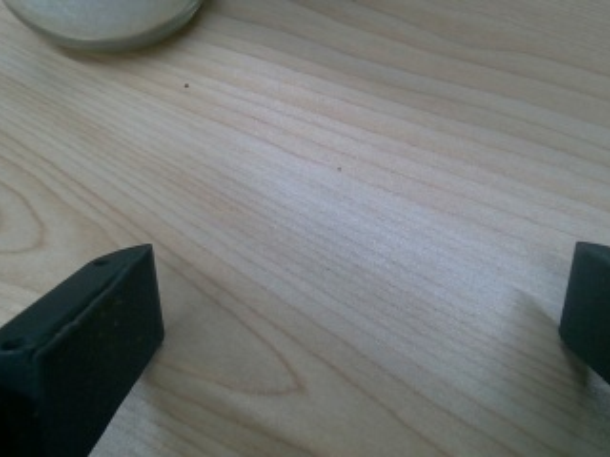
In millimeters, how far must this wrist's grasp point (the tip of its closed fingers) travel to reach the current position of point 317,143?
34

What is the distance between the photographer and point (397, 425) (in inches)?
2.58

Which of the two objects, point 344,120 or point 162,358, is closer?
point 162,358

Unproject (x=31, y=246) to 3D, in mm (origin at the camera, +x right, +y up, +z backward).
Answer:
(-53, -4, -82)

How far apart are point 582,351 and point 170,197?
0.256 ft

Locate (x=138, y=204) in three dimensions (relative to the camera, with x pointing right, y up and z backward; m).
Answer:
(-0.034, 0.005, -0.085)

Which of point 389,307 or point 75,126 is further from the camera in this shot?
point 75,126

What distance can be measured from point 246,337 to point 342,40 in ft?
0.26

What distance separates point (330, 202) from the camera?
0.09 meters

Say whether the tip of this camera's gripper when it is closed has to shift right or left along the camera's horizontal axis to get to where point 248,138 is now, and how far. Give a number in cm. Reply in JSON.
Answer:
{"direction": "left", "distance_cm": 2.5}

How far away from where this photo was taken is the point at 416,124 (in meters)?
0.09

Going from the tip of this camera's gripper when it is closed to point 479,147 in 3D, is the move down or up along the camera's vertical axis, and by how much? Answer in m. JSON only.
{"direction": "up", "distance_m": 0.025}

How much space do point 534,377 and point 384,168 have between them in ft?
0.16

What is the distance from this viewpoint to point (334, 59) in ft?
0.34

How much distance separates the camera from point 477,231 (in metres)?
0.08

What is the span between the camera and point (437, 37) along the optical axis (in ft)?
0.35

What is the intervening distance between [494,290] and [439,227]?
1.6cm

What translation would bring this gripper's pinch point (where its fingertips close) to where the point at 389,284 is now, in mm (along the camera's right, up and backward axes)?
(3, -4, 36)

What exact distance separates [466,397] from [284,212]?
0.05m

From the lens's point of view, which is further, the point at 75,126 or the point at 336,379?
the point at 75,126

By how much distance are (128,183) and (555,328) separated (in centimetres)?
8.7

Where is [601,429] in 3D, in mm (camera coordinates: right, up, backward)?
(48, -32, -64)

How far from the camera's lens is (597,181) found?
0.279 ft

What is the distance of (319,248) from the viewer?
8.0 cm

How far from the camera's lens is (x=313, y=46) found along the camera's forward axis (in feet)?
0.35
